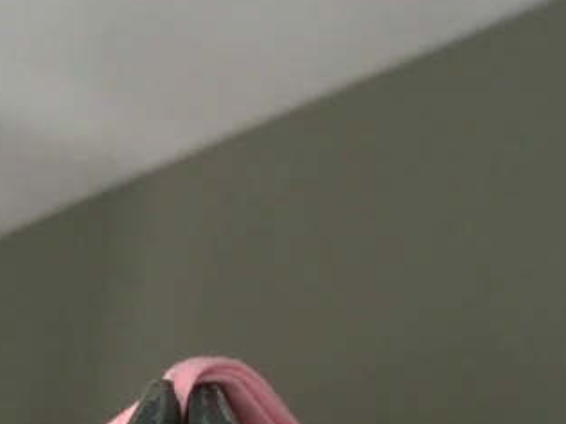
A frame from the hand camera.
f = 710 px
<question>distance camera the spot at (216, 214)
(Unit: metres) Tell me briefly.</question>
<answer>0.774 meters or so.</answer>
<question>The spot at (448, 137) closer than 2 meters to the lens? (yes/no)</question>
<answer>Yes.</answer>
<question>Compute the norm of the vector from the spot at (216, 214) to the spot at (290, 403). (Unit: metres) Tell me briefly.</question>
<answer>Estimated: 0.252 meters.</answer>
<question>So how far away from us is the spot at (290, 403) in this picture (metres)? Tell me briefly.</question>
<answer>Roughly 0.598 meters.</answer>
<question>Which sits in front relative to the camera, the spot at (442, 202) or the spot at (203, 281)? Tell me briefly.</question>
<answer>The spot at (442, 202), I think.</answer>
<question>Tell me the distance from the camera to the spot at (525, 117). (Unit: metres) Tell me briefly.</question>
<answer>About 0.628 meters from the camera.</answer>
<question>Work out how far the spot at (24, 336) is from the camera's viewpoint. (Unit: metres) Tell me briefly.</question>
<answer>The camera is 0.851 meters from the spot at (24, 336).</answer>
